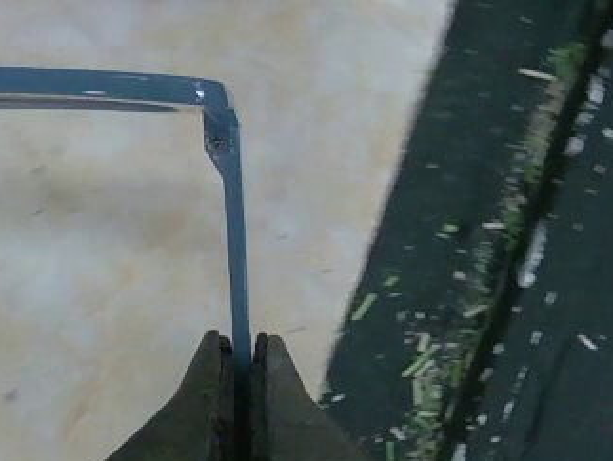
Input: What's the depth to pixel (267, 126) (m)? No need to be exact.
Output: 0.21
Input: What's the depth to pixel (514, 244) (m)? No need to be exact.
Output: 0.22
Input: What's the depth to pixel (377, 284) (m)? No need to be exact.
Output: 0.22
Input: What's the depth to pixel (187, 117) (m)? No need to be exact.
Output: 0.21
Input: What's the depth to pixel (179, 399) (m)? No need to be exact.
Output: 0.11
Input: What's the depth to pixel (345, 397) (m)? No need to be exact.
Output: 0.22
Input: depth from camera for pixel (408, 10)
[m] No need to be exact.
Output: 0.21
